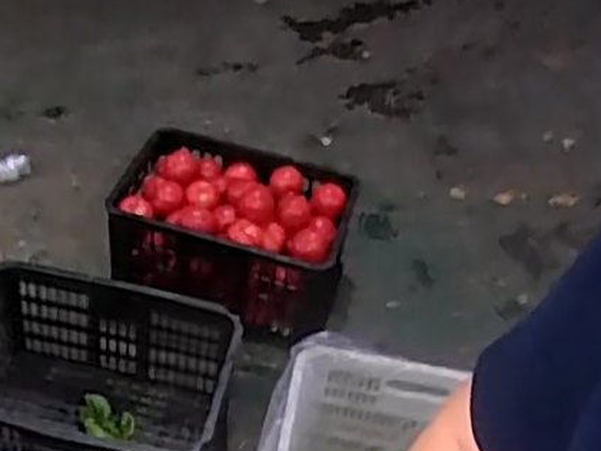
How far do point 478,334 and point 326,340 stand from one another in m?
0.572

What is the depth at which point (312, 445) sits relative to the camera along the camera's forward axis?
1.519 meters

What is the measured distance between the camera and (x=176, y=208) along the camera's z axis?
1699 millimetres

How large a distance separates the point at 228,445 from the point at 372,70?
51.14 inches

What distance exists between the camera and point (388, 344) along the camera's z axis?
1794mm

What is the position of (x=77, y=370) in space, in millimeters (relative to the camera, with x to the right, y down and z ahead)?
(-441, 286, 1664)

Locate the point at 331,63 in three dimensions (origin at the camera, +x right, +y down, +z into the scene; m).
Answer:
(0.086, -0.465, 2.476)

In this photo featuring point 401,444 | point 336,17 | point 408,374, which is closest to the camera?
point 408,374

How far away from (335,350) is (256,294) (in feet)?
1.183

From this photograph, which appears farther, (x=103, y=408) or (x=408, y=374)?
(x=103, y=408)

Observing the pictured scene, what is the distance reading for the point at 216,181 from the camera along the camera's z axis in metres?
1.797

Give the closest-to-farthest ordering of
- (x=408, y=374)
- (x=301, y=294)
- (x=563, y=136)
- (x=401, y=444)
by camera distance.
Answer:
(x=408, y=374)
(x=401, y=444)
(x=301, y=294)
(x=563, y=136)

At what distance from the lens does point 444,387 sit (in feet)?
4.693

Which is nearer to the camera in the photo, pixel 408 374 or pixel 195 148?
pixel 408 374

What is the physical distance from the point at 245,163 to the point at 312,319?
1.190 ft

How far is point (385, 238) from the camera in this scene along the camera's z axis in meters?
2.091

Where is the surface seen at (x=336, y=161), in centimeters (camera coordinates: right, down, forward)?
(9.4, -16.9, 226.7)

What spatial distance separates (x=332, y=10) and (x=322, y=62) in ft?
1.062

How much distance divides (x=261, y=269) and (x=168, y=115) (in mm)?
799

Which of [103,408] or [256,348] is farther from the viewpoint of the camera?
[256,348]

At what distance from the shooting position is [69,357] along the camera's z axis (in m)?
1.657

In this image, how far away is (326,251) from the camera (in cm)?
175.0

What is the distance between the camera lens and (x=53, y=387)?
64.70 inches
